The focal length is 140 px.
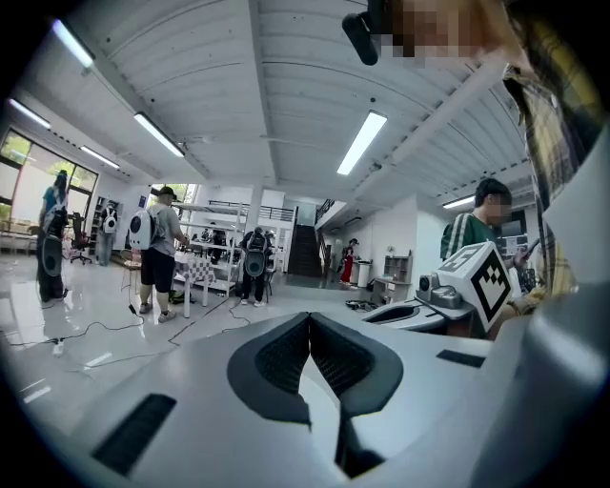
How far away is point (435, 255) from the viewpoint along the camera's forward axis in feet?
8.920

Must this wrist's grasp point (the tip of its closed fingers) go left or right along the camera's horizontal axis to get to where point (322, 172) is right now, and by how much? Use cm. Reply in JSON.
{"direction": "right", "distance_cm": 33.3}

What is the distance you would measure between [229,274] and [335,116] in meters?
3.154

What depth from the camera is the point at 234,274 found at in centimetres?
316.9

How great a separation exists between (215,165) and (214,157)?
360 mm

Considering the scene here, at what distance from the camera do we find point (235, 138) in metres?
1.988

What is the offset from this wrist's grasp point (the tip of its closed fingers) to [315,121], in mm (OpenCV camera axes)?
(118, -1678, 1481)

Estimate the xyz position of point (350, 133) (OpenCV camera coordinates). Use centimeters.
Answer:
(62.0, -154.4, 171.1)

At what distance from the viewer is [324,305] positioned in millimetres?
3025

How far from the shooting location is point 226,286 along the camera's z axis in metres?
2.719

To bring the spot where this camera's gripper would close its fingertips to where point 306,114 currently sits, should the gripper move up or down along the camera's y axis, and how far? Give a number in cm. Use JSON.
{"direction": "up", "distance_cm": 169.7}

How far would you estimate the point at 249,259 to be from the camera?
234.6 centimetres

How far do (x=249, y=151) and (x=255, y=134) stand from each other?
0.516 metres

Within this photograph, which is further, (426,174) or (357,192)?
(357,192)

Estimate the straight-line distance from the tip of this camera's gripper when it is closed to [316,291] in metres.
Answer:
3.477

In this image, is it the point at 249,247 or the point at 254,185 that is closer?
the point at 249,247

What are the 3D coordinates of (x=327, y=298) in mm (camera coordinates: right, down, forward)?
(511, 1377, 3369)

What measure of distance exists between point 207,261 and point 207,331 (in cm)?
104.0

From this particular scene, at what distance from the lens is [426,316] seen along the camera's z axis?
110 mm

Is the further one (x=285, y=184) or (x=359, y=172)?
(x=285, y=184)

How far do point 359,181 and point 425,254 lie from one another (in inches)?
87.79

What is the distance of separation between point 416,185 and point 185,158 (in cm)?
490.8

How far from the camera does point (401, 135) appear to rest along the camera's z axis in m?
1.497

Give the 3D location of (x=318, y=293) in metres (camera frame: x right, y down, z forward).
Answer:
(0.299, 1.229, 3.382)

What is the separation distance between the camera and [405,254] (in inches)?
116.94
